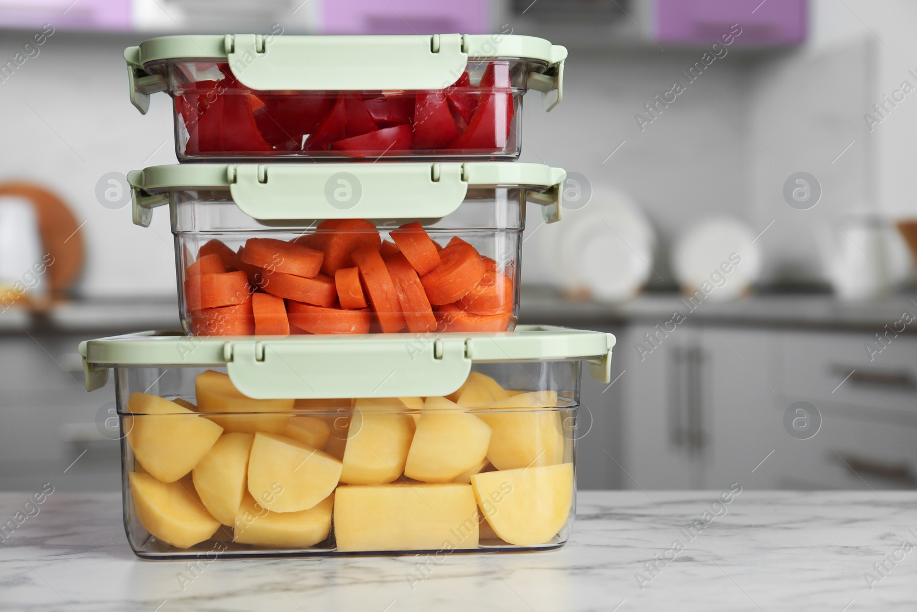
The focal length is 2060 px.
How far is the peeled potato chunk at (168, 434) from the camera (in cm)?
81.4
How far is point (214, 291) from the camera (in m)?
0.84
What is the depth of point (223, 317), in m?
0.85
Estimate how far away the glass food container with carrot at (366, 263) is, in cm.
84.7
